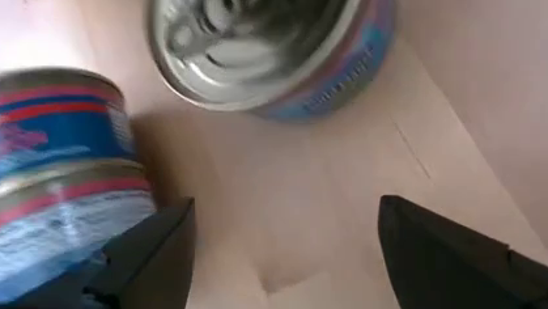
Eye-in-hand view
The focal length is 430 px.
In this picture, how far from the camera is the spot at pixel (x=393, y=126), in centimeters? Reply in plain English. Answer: Depth: 15.7 centimetres.
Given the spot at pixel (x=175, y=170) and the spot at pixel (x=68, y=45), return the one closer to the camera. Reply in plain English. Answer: The spot at pixel (x=175, y=170), it seems.
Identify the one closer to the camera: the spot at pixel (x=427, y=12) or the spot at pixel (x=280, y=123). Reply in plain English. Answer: Pretty sure it's the spot at pixel (x=427, y=12).
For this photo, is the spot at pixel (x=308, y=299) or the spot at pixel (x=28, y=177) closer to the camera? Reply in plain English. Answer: The spot at pixel (x=28, y=177) is closer to the camera.
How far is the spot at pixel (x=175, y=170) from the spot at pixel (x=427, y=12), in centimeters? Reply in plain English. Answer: Roughly 12.8 centimetres.
